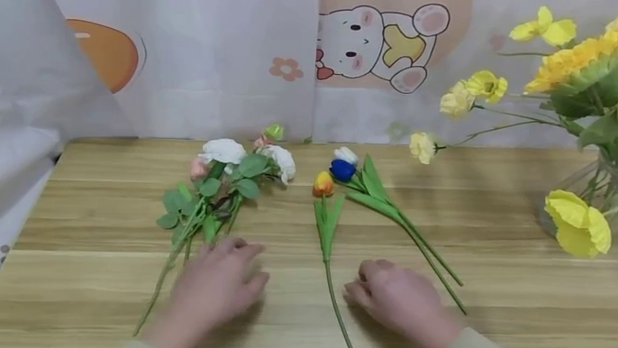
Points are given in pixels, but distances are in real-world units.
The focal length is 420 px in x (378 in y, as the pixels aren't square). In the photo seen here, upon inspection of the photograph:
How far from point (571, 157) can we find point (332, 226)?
19.86 inches

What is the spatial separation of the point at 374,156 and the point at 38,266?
0.552 meters

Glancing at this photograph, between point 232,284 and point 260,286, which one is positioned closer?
point 232,284

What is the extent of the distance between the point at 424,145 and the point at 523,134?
0.293m

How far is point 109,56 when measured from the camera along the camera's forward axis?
573 millimetres

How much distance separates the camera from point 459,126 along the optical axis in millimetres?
734

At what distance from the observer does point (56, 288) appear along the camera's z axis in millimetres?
588

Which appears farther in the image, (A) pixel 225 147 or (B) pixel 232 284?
(A) pixel 225 147

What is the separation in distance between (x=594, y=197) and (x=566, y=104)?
0.244m

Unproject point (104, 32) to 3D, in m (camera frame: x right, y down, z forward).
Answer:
(-0.260, -0.201, 0.541)

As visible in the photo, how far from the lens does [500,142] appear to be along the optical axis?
76.7cm

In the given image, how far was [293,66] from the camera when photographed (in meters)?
0.612

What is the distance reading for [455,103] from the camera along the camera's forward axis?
536 mm

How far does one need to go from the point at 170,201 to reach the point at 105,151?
7.24 inches

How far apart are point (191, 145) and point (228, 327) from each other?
366mm

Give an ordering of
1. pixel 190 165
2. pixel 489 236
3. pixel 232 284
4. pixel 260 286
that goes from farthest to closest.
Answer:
pixel 190 165, pixel 489 236, pixel 260 286, pixel 232 284

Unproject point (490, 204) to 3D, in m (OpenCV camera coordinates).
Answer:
(0.303, 0.057, 0.691)

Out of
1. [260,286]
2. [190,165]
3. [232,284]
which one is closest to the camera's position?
[232,284]

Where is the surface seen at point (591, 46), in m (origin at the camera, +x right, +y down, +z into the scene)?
(0.267, -0.133, 0.388)

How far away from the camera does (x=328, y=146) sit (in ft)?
2.538

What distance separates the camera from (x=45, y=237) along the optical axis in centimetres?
64.4

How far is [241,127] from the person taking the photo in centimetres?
76.4
